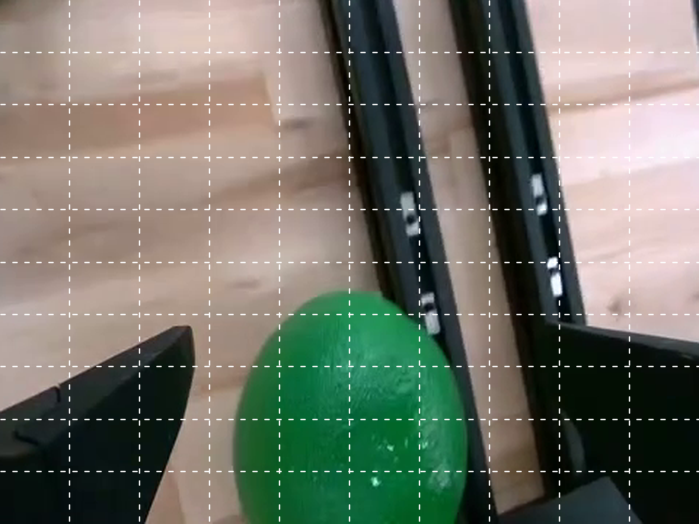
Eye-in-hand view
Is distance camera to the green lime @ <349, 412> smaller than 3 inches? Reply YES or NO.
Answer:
NO
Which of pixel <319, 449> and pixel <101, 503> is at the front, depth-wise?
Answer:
Pixel <101, 503>
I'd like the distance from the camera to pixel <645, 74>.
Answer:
Approx. 9.1 inches
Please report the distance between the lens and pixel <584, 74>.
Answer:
Approx. 8.5 inches
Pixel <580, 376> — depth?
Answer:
Approx. 3.7 inches
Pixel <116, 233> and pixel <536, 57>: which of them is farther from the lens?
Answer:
Pixel <536, 57>
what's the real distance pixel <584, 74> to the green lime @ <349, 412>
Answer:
Approx. 7.4 inches
